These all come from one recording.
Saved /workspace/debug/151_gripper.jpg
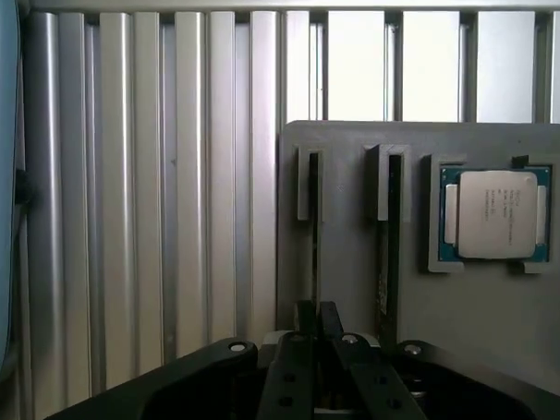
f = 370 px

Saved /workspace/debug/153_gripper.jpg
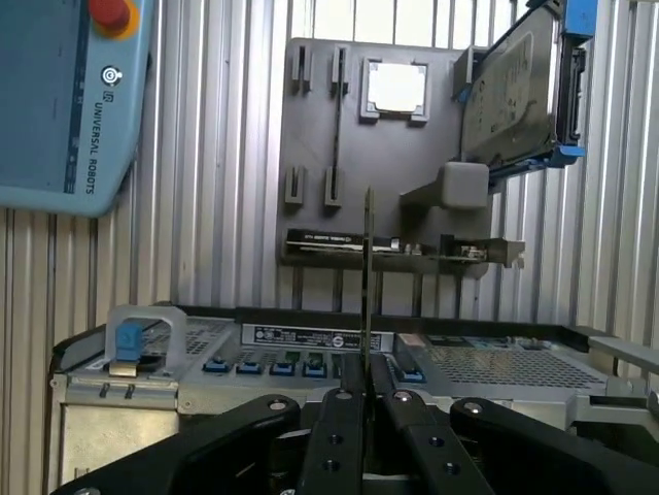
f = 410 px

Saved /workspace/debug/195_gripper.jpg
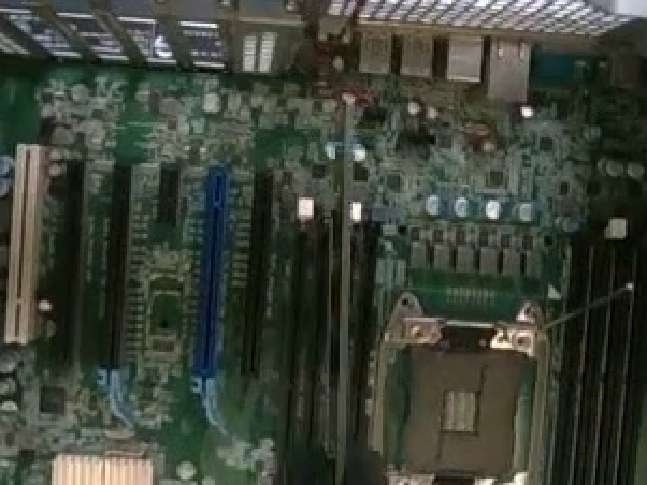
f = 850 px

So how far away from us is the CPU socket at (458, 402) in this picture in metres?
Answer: 0.386
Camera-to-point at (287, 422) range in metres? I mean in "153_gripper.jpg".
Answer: 0.100
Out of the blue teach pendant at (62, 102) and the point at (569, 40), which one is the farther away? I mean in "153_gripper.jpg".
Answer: blue teach pendant at (62, 102)
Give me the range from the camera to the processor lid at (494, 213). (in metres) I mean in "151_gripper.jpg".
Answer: 0.171
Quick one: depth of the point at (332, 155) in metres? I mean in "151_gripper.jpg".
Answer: 0.186
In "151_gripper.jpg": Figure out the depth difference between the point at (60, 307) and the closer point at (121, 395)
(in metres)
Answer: 0.118
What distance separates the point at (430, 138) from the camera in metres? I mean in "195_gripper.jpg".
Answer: 0.376
